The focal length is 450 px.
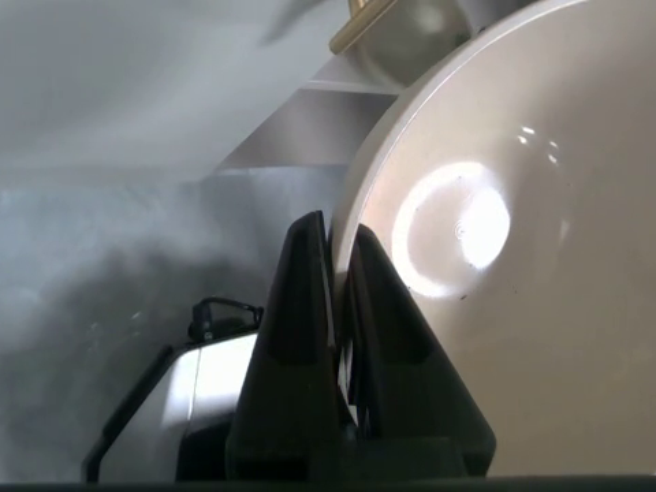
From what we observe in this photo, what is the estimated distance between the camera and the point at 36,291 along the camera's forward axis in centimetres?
62.4

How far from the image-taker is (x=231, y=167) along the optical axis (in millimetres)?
648

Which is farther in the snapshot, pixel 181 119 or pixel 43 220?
pixel 43 220

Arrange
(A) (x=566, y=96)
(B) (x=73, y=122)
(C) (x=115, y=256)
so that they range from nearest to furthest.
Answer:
(A) (x=566, y=96)
(B) (x=73, y=122)
(C) (x=115, y=256)

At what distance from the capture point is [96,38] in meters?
0.245

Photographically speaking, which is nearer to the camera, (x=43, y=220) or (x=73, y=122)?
(x=73, y=122)

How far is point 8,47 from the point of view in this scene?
0.234 metres

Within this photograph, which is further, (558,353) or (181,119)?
(181,119)

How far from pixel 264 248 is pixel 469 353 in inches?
26.19

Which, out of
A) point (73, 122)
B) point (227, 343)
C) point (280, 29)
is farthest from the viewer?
point (227, 343)

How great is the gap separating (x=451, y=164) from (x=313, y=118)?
0.594m

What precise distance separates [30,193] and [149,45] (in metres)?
0.489

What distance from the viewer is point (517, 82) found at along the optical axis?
0.142 meters

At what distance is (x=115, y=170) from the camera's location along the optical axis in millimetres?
512

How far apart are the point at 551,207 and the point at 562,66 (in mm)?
54

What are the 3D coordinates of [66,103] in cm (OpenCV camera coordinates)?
(-19.1, -10.4, 31.2)

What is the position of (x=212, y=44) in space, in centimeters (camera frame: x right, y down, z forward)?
(-7.2, -12.6, 27.3)

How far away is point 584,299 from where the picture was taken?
17.2 centimetres

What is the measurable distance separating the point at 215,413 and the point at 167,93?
1.152ft

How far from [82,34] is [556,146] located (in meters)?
0.244

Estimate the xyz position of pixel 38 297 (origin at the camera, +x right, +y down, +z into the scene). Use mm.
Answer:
(-426, 76, 626)

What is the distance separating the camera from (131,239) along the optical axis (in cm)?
70.2

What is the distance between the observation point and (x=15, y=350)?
60.8 cm
